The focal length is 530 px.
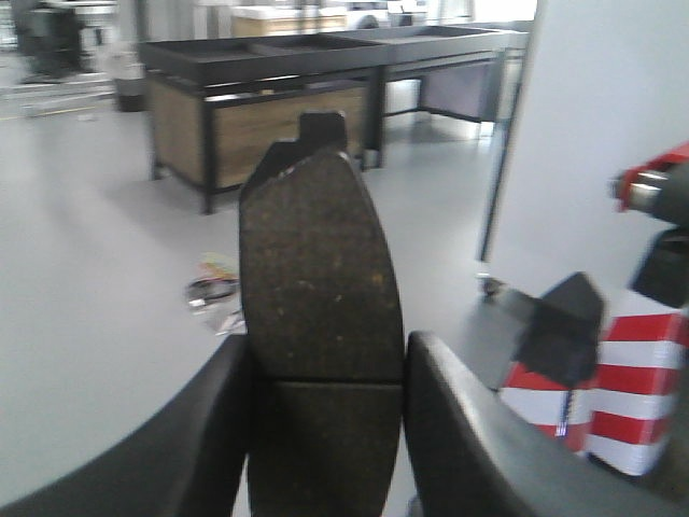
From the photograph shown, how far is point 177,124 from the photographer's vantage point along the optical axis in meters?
2.74

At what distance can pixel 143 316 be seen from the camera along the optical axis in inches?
74.43

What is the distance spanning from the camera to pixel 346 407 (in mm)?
113

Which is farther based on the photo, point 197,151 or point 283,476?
point 197,151

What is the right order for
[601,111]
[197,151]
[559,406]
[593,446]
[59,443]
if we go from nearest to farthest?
[559,406] < [593,446] < [59,443] < [601,111] < [197,151]

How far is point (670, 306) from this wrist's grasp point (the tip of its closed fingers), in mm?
1204

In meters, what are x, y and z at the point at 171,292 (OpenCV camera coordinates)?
(-0.612, 0.217, 2.037)

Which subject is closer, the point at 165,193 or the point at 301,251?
the point at 301,251

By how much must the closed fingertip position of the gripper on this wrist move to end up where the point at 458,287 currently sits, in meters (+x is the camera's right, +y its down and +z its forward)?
(0.508, 0.176, 2.014)

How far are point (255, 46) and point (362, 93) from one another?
65.7 centimetres

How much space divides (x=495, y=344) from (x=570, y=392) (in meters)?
0.93

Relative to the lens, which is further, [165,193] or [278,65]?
[165,193]

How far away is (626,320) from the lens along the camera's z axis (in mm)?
1166

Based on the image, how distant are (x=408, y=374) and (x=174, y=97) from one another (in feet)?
9.05

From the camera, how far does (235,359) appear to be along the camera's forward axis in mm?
101

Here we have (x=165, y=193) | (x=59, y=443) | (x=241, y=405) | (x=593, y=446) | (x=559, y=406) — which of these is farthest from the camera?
(x=165, y=193)

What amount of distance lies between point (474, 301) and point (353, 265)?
2019 mm

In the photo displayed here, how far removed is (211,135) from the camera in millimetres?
2561

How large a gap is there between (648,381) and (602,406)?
0.427 feet

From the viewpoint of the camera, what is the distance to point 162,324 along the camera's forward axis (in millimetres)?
1845

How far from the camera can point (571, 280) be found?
0.91 metres

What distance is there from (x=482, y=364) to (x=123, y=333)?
119.3 centimetres

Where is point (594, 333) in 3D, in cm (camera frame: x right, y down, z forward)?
(42.8, 15.9, 86.9)

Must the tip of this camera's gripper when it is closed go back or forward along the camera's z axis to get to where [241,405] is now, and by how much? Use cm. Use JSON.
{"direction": "back", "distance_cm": 2.2}

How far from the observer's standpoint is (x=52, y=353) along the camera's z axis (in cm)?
169.9

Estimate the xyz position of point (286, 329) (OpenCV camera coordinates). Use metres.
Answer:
(-0.009, 0.020, 0.112)

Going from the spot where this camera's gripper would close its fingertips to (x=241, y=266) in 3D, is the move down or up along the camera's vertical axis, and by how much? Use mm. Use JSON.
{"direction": "up", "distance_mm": 23}
